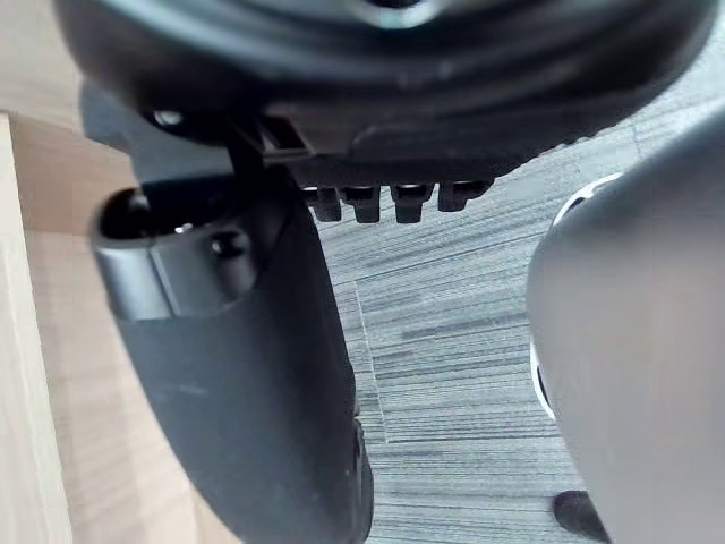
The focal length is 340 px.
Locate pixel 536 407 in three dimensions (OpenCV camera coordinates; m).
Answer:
(0.262, 0.206, 0.541)

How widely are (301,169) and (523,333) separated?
558 millimetres

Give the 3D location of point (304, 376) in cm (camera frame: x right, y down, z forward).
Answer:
(-1.2, 1.8, 6.1)

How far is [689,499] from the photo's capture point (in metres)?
0.11

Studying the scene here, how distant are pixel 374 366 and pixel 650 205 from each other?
0.58m

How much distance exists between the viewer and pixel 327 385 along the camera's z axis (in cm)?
6.7

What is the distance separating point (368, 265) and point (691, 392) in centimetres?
56.4

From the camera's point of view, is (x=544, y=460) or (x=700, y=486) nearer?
(x=700, y=486)

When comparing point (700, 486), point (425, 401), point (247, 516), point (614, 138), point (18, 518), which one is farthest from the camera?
point (425, 401)

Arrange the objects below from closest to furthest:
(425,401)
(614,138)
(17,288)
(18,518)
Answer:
(18,518) → (17,288) → (614,138) → (425,401)

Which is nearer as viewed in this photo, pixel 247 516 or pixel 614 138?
pixel 247 516

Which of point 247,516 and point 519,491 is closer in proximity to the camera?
point 247,516

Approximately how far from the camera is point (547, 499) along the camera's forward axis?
21.02 inches

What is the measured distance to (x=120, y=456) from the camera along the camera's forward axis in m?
0.61

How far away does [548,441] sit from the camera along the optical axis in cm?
53.4

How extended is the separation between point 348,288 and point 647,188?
1.908ft

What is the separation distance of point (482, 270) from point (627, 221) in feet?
1.54

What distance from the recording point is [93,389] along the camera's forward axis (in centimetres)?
59.4

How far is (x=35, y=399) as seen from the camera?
0.30 metres

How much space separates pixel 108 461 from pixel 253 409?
758mm

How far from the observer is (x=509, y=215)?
1.813ft

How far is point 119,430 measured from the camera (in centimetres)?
62.4

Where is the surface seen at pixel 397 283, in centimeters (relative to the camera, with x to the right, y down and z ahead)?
(4.9, 1.3, 63.1)
